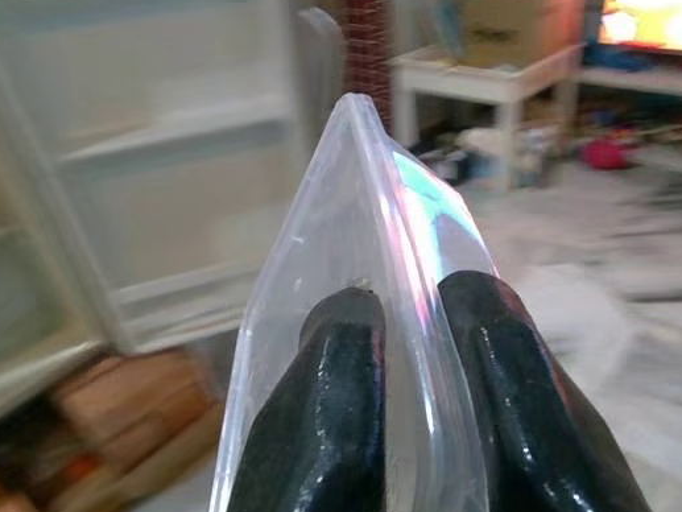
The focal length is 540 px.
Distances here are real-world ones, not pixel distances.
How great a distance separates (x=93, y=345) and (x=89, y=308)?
0.10 m

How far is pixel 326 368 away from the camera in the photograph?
6.5 cm

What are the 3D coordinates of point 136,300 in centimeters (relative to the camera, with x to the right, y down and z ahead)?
(-32.5, 7.1, 87.8)

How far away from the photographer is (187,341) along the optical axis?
3.009 feet

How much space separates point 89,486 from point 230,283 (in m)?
0.49

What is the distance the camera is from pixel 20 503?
94.6 cm

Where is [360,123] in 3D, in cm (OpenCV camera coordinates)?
(0.5, -3.2, 13.2)

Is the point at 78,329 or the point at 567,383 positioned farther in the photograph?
the point at 78,329

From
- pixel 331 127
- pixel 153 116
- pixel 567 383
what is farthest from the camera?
pixel 153 116

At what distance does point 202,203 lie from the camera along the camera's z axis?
2.878ft

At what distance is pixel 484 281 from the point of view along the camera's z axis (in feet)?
0.27

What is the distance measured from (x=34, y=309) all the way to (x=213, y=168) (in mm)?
441

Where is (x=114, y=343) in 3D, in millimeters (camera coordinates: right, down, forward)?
(-398, 155, 966)

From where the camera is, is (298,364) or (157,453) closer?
(298,364)

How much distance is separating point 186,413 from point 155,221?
1.243 ft

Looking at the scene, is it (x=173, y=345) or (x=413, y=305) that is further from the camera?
(x=173, y=345)

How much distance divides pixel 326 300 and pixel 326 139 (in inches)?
3.40

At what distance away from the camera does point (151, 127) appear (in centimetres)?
80.4

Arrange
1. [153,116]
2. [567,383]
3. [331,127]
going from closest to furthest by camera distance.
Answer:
[567,383] → [331,127] → [153,116]

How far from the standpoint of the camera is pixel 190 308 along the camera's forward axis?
91.3 centimetres

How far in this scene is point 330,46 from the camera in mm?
969

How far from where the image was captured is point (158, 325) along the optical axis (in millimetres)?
902

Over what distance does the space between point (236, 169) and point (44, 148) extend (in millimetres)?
260
